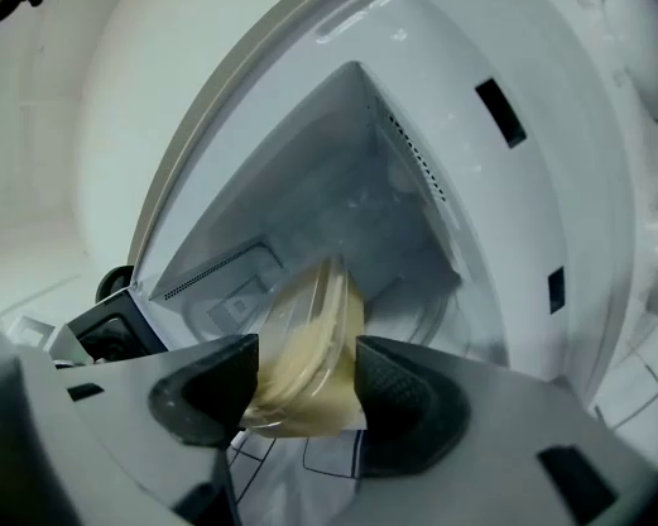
What is the range offset of point (161, 118) behind point (182, 315)?
A. 187 millimetres
B. 97 millimetres
A. 187 millimetres

How far apart are point (182, 315) and point (387, 315) in real space, point to point?
A. 790 millimetres
B. 443 millimetres
C. 1409 millimetres
D. 248 millimetres
D. 248 millimetres

Are the camera and point (356, 385) separated by more than 40 millimetres?
A. Yes
B. No
A. Yes

Point (268, 263) or point (359, 371), which one's closer?
A. point (268, 263)
B. point (359, 371)
B. point (359, 371)

In the actual world, point (161, 118) is how far from point (359, 371)?
A. 1613 millimetres
B. 6027 millimetres
C. 835 millimetres
D. 3118 millimetres
C. 835 millimetres

How far into the scene is point (373, 210), counting from the camera?
A. 144 millimetres
B. 679 millimetres
C. 313 millimetres
D. 1474 millimetres
C. 313 millimetres

